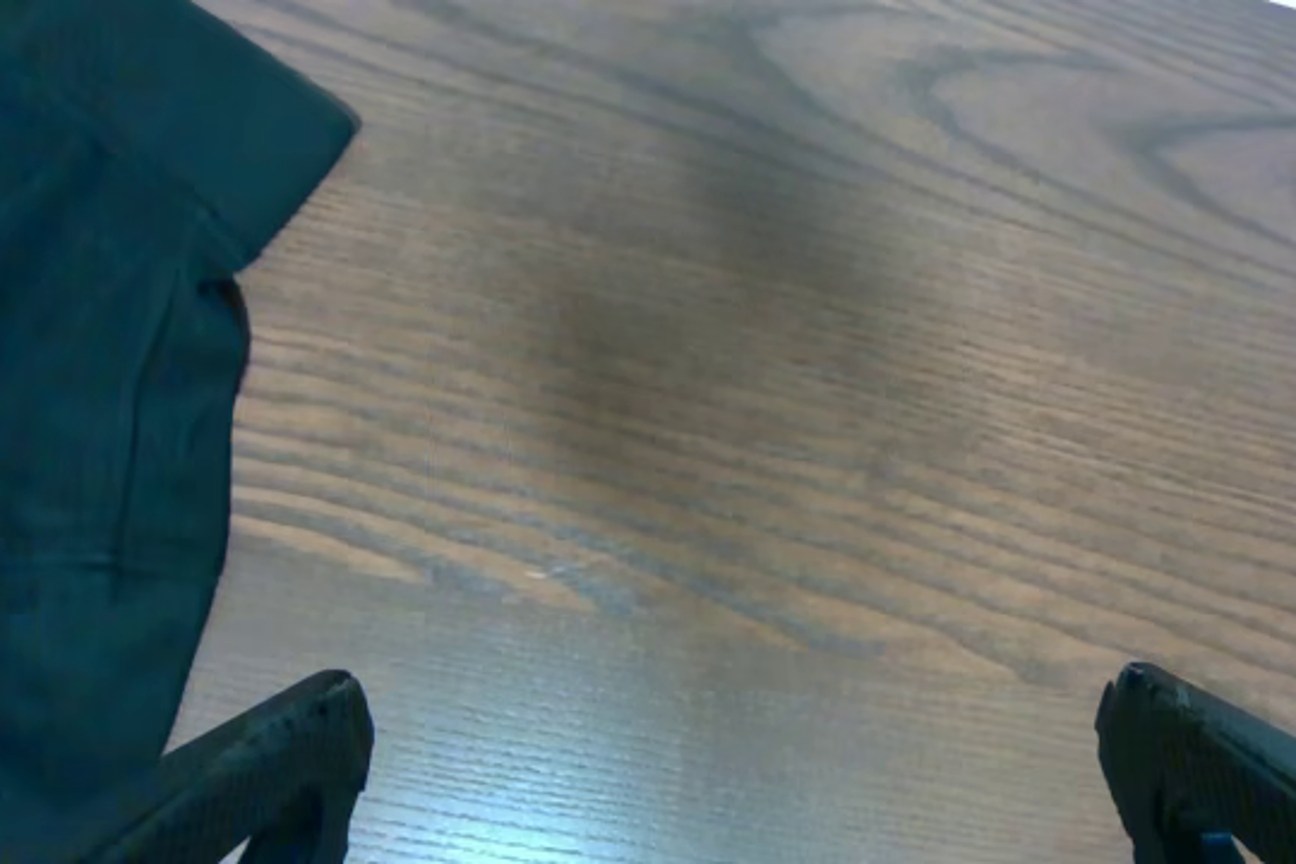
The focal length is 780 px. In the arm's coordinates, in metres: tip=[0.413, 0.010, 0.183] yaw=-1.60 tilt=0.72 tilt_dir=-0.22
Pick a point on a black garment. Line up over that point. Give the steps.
Black garment: at (152, 145)
Where the gripper would land: (642, 656)
Gap right in the image ≈ -0.193 m
Gap up in the image ≈ 0.184 m
Image right, in the arm's axes = (cos(yaw), sin(yaw)) = (cos(-1.60), sin(-1.60)) = (-0.029, -1.000)
Image up, in the arm's axes = (-sin(yaw), cos(yaw)) = (1.000, -0.029)
Move = gap right · image right + gap up · image up = -0.193 · (-0.029, -1.000) + 0.184 · (1.000, -0.029) = (0.190, 0.188) m
Target = tip + move = (0.413, 0.010) + (0.190, 0.188) = (0.603, 0.198) m
Length of the move = √(0.190² + 0.188²) = 0.267 m
Lined up before the move (within 0.02 m)? 0.267 ≥ 0.02, so no
